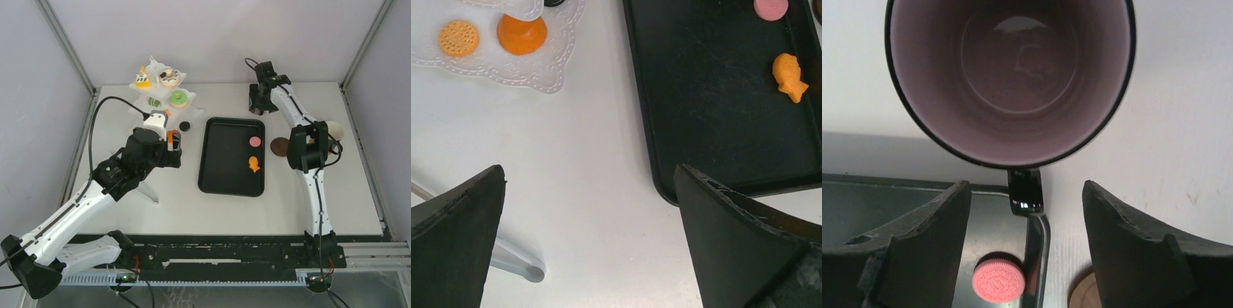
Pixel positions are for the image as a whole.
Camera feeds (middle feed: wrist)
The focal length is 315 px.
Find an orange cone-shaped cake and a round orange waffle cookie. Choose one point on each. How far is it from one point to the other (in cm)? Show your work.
Orange cone-shaped cake: pixel (522, 34), depth ≈ 37.7 cm
Round orange waffle cookie: pixel (458, 38), depth ≈ 38.1 cm
Gap across the image ≈ 7.9 cm
Depth gap = 38.1 - 37.7 = 0.4 cm
Distance = sqrt(gap across the image^2 + depth gap^2) = sqrt(7.9^2 + 0.4^2) = 7.9 cm
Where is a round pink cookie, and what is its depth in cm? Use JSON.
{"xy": [770, 3], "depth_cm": 41.9}
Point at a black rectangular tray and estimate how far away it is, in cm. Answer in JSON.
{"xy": [720, 140], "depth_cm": 39.1}
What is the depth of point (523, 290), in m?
0.349
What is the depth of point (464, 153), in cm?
37.2
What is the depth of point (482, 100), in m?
0.384
